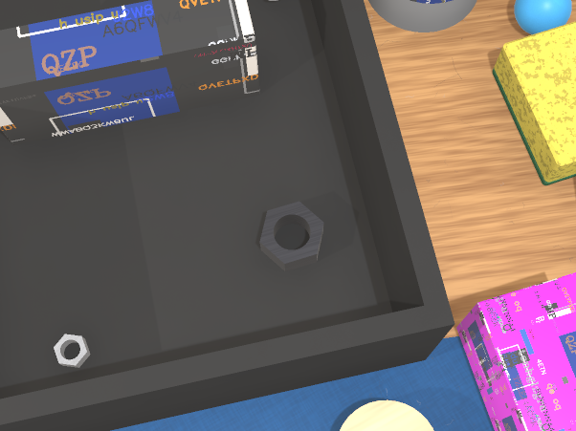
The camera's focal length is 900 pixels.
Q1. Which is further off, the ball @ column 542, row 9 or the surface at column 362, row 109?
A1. The ball @ column 542, row 9

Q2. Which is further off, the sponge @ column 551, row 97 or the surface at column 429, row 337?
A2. The sponge @ column 551, row 97

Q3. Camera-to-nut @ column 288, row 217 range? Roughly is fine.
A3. 604 mm

